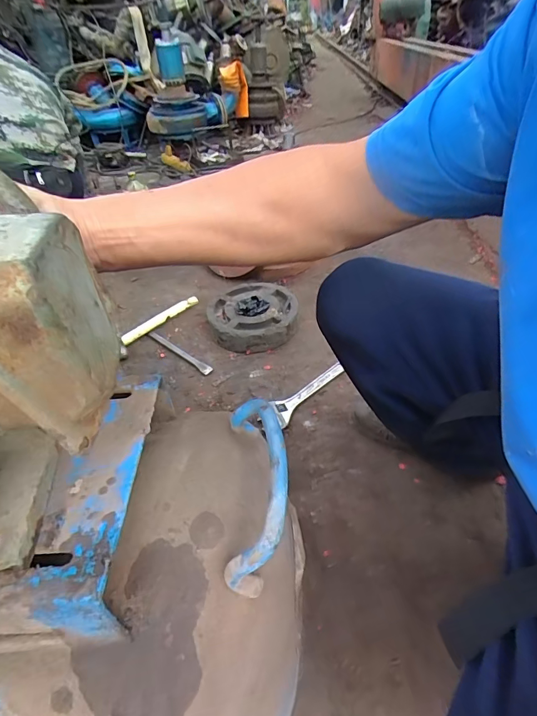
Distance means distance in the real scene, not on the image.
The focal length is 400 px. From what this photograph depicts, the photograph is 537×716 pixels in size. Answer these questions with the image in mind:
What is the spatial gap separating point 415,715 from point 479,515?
0.308m

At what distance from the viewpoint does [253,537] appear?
0.280 metres

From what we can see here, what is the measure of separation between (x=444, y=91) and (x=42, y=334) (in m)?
0.293

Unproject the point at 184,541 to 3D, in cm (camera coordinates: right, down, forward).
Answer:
(-5.5, 11.9, 26.3)

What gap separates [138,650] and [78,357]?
183mm

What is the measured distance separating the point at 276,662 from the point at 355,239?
0.354m

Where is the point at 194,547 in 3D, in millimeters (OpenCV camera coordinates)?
(-48, 123, 261)

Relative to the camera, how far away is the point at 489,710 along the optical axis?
0.845 ft

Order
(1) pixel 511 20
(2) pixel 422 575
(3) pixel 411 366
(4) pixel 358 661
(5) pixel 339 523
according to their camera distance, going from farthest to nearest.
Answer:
(5) pixel 339 523
(2) pixel 422 575
(4) pixel 358 661
(3) pixel 411 366
(1) pixel 511 20

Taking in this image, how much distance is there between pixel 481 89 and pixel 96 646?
16.26 inches

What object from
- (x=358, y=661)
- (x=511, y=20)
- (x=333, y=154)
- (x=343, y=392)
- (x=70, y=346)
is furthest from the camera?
(x=343, y=392)

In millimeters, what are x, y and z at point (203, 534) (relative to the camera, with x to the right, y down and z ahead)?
(-43, 116, 266)

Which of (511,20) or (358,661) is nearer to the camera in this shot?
(511,20)

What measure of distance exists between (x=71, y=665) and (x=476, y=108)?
0.423 m

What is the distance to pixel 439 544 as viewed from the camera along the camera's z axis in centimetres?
64.9

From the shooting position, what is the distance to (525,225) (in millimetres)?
247

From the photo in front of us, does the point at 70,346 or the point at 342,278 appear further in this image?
the point at 342,278

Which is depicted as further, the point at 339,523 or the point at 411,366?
the point at 339,523

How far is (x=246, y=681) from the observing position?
0.829ft

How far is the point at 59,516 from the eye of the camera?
0.239 meters

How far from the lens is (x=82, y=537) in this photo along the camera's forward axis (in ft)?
0.749

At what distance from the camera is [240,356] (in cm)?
104.2

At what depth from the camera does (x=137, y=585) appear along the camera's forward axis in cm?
25.1
